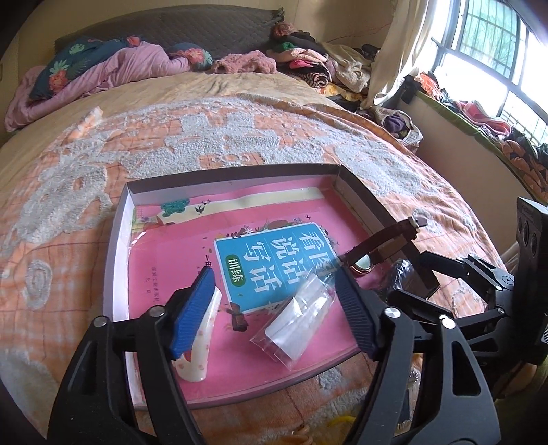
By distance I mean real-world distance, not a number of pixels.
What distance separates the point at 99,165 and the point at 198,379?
1.188ft

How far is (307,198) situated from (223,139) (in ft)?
0.673

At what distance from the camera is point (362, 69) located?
4.134 feet

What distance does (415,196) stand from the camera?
36.2 centimetres

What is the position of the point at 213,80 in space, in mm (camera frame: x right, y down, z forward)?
(-285, -660, 827)

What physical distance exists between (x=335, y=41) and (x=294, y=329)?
7.836 ft

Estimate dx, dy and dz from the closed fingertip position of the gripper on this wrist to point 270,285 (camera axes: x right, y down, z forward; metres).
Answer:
(-0.003, 0.026, 0.053)

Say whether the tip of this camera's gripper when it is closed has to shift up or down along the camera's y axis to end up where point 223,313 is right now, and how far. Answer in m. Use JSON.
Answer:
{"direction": "down", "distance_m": 0.044}

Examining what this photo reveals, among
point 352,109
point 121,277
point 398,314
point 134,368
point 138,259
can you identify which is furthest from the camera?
point 352,109

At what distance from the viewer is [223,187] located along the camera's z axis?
25.7 cm

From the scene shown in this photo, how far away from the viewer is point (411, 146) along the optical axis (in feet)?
3.898

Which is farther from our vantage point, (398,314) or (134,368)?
(134,368)

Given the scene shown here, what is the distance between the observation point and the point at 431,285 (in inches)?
6.87

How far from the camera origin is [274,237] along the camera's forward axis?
0.742ft

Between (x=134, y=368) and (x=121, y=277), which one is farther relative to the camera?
(x=121, y=277)

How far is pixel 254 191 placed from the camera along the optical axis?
0.272 meters

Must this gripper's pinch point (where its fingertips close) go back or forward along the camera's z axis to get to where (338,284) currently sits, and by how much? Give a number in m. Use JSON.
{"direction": "back", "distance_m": 0.022}

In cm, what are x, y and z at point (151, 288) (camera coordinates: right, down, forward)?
(-11.0, 6.3, 16.1)

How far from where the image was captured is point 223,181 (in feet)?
0.833

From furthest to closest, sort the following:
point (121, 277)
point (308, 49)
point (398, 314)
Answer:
point (308, 49) → point (121, 277) → point (398, 314)

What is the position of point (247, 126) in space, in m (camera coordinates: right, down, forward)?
(-0.059, -0.205, 0.439)

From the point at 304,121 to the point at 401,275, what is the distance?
0.479m

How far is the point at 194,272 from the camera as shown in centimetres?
18.0

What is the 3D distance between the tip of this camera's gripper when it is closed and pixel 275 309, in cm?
5.8

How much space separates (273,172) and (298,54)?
1436mm

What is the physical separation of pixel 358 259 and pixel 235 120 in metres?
0.411

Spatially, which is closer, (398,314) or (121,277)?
(398,314)
